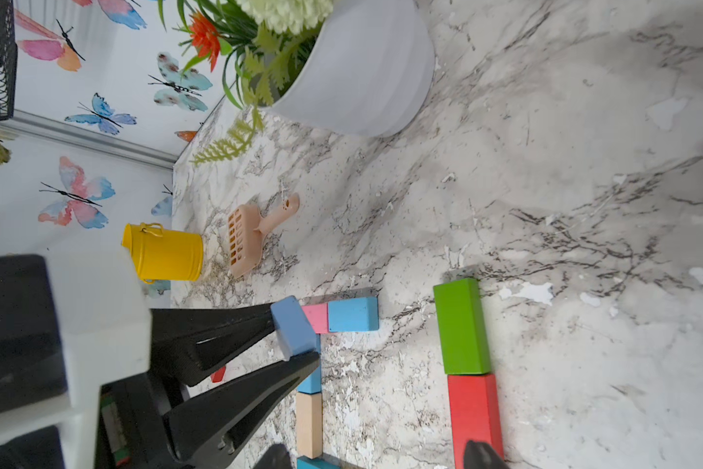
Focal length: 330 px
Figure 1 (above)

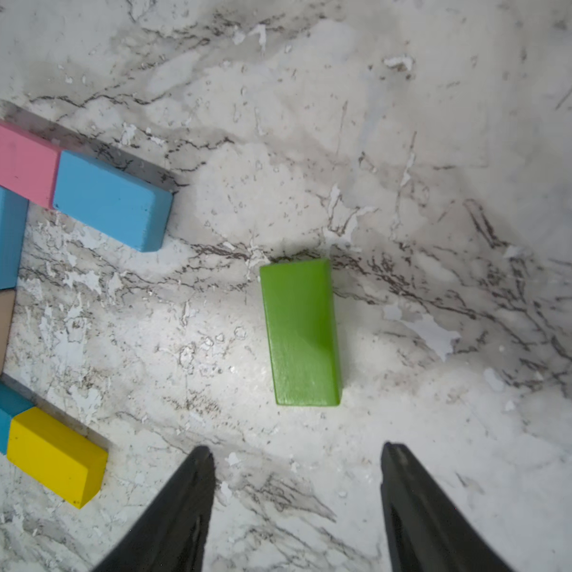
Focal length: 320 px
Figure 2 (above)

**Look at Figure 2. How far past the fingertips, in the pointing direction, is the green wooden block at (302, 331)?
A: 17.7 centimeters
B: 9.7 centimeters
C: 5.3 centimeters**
C: 5.3 centimeters

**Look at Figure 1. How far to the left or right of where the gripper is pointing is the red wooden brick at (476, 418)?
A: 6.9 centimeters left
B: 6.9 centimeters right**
B: 6.9 centimeters right

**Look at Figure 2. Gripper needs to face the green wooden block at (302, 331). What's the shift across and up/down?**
0.4 centimeters right / 0.9 centimeters up

